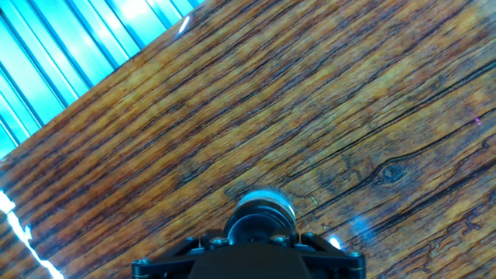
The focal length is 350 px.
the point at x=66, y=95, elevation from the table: 0.000 m
